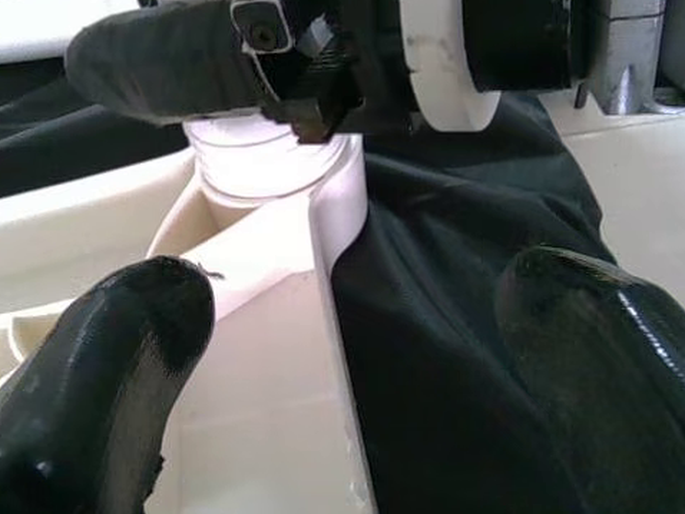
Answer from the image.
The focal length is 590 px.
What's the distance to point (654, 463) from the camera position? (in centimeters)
6.4 cm.

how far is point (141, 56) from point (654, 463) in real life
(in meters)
0.124 m.

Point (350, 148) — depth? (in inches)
7.2 in.

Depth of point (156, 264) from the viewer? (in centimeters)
9.2 cm.

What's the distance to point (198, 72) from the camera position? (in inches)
4.9 in.

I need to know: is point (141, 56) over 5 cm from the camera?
Yes.

